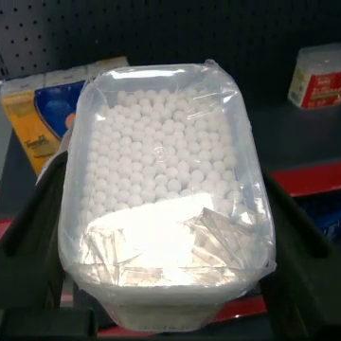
The camera is separated from the point at (35, 54) by 21 in.
The distance between the camera and the point at (315, 81) comes out to 20 in.
The distance between the lens and the point at (49, 22) is 20 in.
The picture puts the point at (54, 108) at a depth of 14 in.
